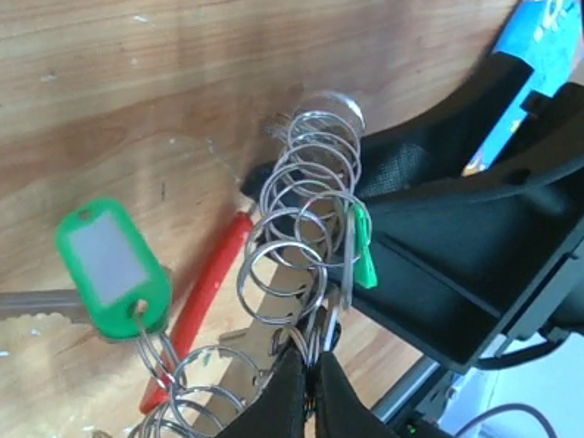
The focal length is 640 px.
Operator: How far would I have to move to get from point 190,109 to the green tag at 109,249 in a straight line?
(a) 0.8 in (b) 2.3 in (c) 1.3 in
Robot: b
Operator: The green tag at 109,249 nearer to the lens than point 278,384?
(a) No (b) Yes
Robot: a
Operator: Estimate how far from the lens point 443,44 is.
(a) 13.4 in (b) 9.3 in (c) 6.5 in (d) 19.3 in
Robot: a
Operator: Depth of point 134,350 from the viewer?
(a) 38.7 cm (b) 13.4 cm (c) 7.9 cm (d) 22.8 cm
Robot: d
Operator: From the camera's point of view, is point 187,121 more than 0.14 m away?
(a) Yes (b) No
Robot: a
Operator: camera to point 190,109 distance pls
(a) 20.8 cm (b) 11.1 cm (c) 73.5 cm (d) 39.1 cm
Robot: a
